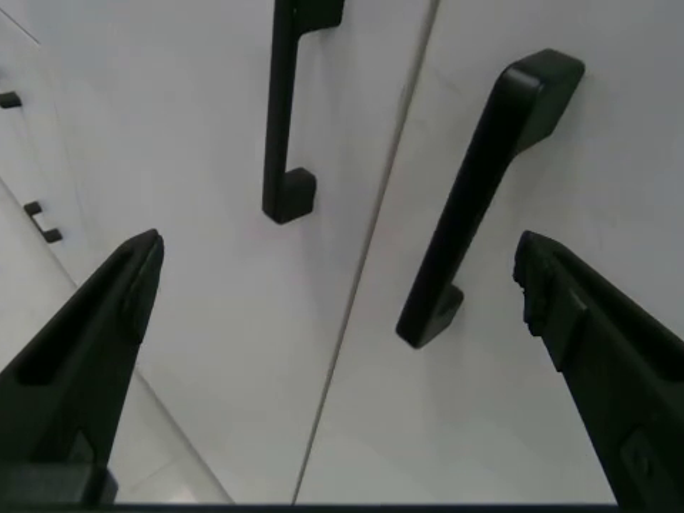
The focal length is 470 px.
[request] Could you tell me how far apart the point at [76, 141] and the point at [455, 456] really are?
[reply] That's roughly 42.7 centimetres.
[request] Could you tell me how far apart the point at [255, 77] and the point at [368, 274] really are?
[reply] That's roughly 9.4 centimetres.
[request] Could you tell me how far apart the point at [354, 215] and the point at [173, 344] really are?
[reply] That's roughly 32.7 centimetres.
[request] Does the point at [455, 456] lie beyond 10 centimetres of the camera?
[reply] Yes.
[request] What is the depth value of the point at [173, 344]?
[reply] Close to 44.2 centimetres.
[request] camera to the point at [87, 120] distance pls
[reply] Maybe 37.8 centimetres.
